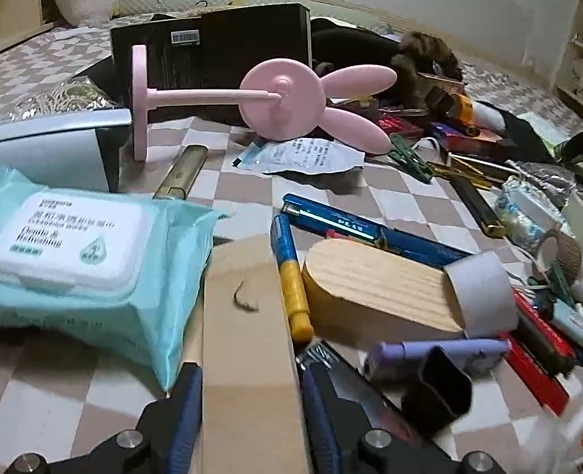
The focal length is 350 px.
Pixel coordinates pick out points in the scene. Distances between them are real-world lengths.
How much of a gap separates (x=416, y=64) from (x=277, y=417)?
0.407 metres

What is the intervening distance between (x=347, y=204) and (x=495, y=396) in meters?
0.158

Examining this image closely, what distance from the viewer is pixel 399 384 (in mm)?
138

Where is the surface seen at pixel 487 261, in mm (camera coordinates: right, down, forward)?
(97, 9, 153)

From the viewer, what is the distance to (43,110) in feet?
0.787

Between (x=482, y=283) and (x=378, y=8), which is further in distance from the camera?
(x=378, y=8)

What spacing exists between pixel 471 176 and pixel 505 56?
1318 mm

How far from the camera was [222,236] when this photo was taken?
0.200m

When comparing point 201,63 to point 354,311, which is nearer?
point 354,311

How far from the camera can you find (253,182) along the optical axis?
9.84 inches

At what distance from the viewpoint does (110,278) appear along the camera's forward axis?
117 mm

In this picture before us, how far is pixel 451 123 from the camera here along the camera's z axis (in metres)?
0.373

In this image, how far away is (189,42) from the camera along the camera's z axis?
29.2cm

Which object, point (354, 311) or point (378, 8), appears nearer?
point (354, 311)

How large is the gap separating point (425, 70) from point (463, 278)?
0.341m

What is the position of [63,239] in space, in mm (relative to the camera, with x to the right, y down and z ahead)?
(-94, -2, 122)

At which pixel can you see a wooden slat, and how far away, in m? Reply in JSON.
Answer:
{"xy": [249, 384], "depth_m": 0.104}

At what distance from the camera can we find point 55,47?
20.07 inches
